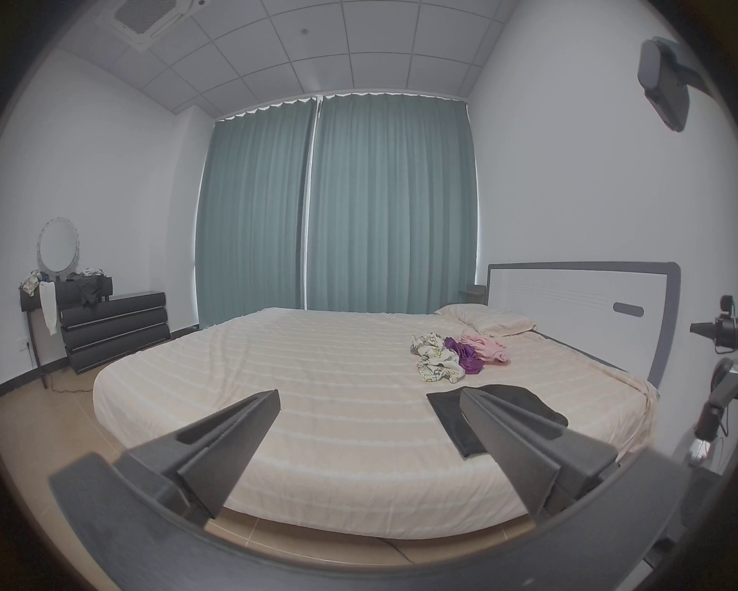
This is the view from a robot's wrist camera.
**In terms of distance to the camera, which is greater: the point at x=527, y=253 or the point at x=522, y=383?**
the point at x=527, y=253

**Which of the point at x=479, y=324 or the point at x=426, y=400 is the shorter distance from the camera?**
the point at x=426, y=400

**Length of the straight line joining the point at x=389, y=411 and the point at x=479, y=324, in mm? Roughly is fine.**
873 mm

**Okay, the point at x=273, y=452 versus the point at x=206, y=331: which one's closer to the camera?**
the point at x=273, y=452

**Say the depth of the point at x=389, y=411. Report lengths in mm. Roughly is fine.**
471 mm

